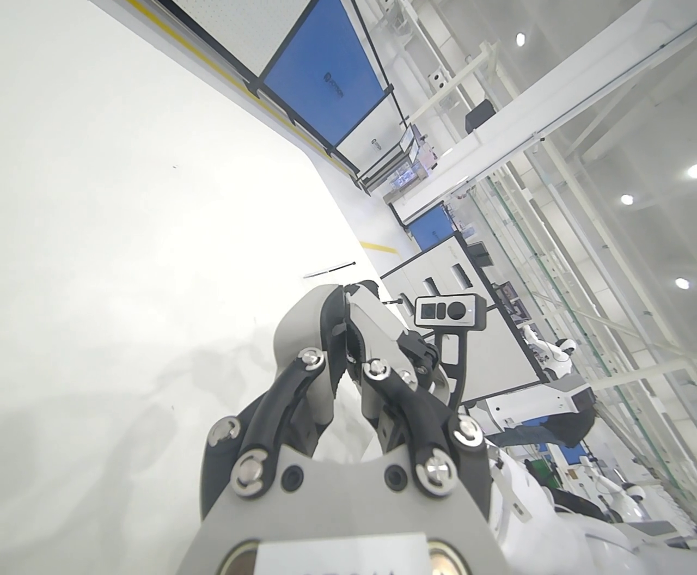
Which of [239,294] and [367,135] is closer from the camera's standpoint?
[239,294]

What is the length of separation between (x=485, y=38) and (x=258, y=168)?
5019 millimetres

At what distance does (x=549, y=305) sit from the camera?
12.811ft

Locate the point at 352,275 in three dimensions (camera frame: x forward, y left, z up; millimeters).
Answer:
(473, -15, 55)

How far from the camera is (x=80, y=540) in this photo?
3.86 inches

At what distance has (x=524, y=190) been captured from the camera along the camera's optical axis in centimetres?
391.7

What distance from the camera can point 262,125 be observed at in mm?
461

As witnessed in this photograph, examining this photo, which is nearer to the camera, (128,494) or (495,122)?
(128,494)

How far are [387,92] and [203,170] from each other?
3042 mm

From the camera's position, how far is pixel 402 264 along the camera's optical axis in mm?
1087

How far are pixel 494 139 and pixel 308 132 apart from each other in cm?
204.9

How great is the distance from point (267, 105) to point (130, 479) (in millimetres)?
2597

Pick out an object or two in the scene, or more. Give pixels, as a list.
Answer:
- zip tie (329,269)

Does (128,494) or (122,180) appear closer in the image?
(128,494)

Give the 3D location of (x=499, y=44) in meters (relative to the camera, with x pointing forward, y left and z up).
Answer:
(3.136, -2.049, 3.441)

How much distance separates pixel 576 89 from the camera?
1.96 meters

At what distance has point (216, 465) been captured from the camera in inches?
2.25

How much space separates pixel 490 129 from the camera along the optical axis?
2.71 metres
